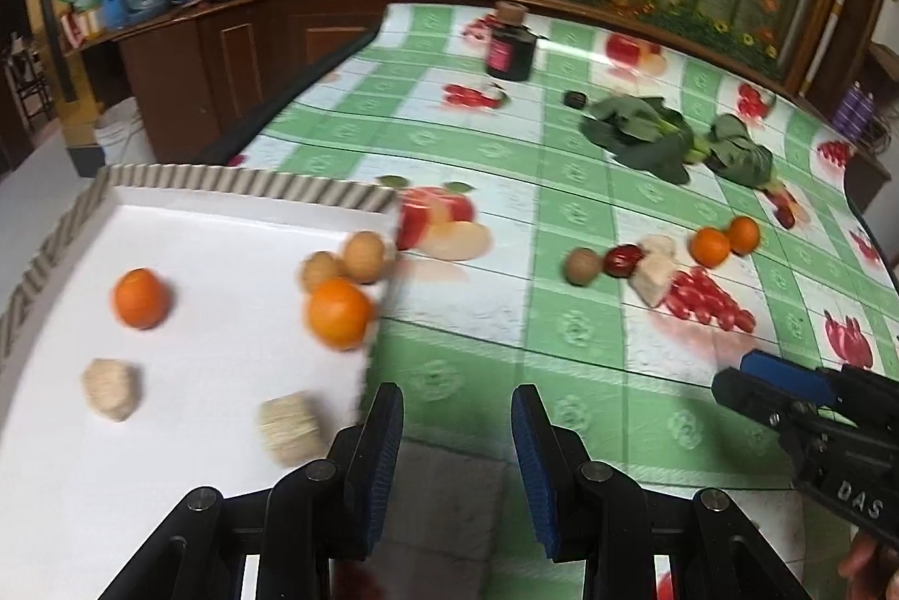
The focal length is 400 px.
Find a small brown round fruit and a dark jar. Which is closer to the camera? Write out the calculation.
Small brown round fruit: at (320, 268), depth ≈ 19.1 cm
Dark jar: at (512, 44), depth ≈ 37.6 cm
Compare the depths: 19.1 < 37.6
Closer to the camera: small brown round fruit
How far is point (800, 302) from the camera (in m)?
0.252
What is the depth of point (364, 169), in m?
0.282
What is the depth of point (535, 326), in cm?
21.4
